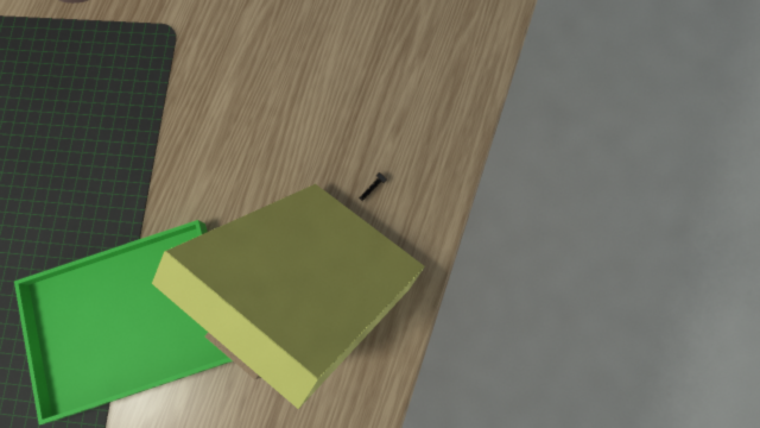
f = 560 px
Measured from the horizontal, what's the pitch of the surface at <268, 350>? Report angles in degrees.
34
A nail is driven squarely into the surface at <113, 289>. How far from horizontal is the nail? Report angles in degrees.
90
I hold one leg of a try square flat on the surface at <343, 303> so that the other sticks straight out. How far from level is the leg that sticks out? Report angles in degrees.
35
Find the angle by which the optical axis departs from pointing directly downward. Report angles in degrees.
13
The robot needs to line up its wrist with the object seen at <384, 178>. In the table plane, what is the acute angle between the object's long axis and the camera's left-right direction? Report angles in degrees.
47
